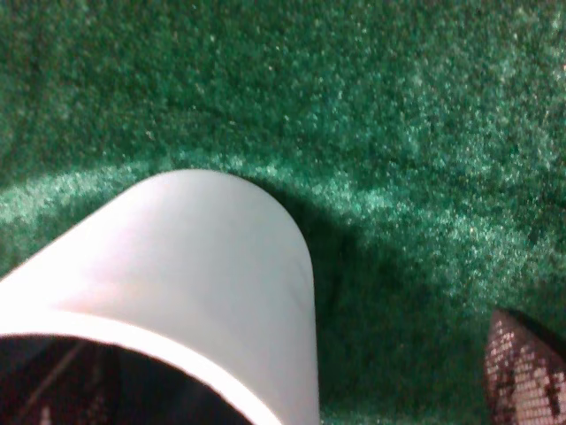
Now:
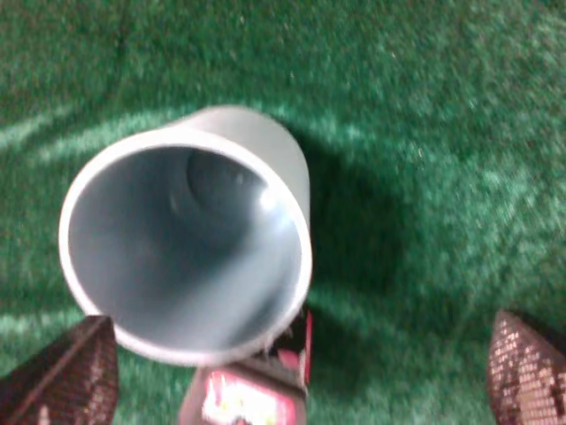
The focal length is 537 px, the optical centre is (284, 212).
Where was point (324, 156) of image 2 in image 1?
[332, 229]
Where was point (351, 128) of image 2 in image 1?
[372, 194]
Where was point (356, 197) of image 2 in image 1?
[378, 288]
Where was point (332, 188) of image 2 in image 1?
[344, 275]
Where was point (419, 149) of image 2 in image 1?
[470, 222]
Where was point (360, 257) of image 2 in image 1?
[382, 369]
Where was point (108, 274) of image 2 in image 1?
out of view
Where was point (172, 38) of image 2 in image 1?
[111, 64]
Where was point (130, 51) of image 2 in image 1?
[48, 83]
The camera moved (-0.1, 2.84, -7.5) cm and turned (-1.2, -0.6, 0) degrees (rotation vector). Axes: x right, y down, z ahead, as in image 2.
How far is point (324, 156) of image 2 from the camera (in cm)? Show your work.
In image 1: (332, 229)
Lens distortion: small
Without the rotation = (332, 229) rotated by (1.2, 0.6, 0) degrees = (338, 218)
Shift in y = 218 - 156 = 62 px
Pixels from centre = 218 - 212 = 6 px
Depth = (focal length × move down - pixels from centre × move ahead) / shift = (537 × 2.84 - 6 × (-7.5)) / 62 = (1525.08 - (-45)) / 62 = 1570.08 / 62 = 25.3 cm
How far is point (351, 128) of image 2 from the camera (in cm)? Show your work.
In image 1: (372, 194)
Lens distortion: small
Without the rotation = (372, 194) rotated by (1.2, 0.6, 0) degrees = (378, 183)
Shift in y = 183 - 128 = 55 px
Pixels from centre = 183 - 212 = -29 px
Depth = (focal length × move down - pixels from centre × move ahead) / shift = (537 × 2.84 - (-29) × (-7.5)) / 55 = (1525.08 - 217.5) / 55 = 1307.58 / 55 = 23.8 cm
